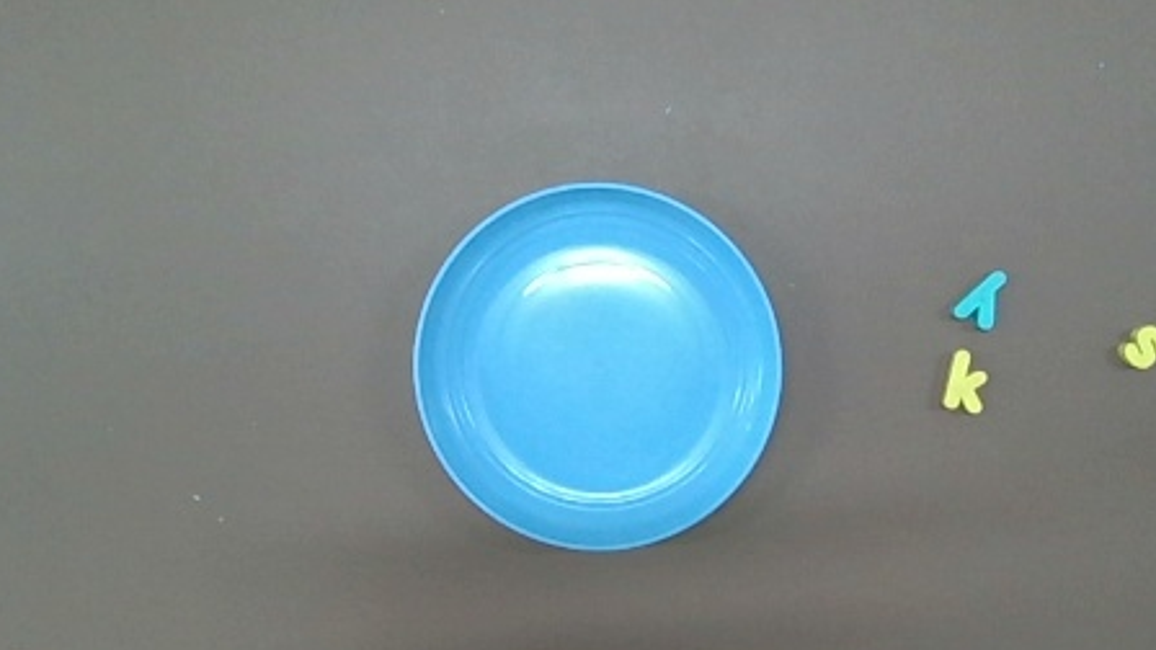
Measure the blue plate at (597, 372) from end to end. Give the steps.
Actual span ~ 19.7 cm
Endpoints: (433, 284), (761, 448)
Span in pixels = sqrt((761 - 433)**2 + (448 - 284)**2) = 367 px
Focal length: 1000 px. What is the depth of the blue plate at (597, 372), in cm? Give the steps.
Distance from the camera = focal length * actual span / span in pixels = 1000 * 19.7 / 367 = 53.7 cm
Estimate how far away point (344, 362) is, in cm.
55.8
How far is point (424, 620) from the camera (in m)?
0.58
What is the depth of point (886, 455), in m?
0.57
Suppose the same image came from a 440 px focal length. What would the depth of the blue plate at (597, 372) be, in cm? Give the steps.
Distance from the camera = focal length * actual span / span in pixels = 440 * 19.7 / 367 = 23.6 cm
